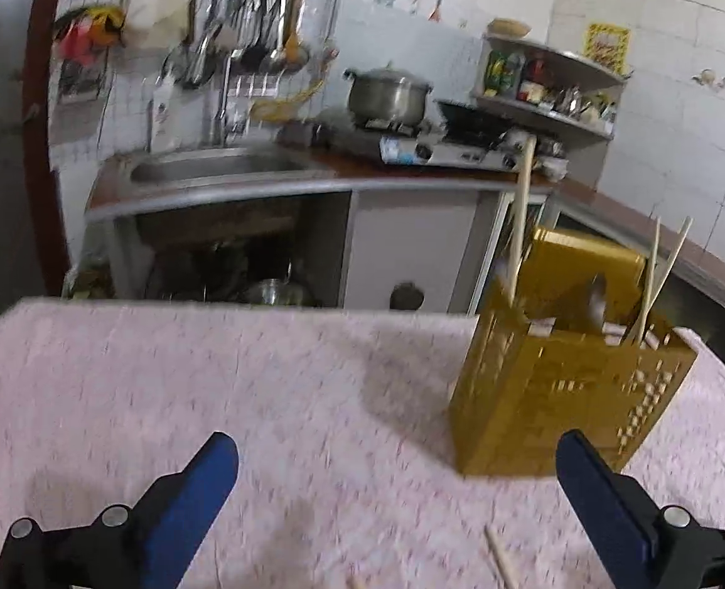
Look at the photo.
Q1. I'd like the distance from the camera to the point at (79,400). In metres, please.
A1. 0.250 metres

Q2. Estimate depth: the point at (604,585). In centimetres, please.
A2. 16.3 centimetres

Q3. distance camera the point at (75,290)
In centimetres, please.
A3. 89.7 centimetres

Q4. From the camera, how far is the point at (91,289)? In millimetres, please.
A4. 917 millimetres

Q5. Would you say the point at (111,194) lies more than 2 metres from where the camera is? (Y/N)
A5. N

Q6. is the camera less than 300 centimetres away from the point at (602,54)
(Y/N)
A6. Y

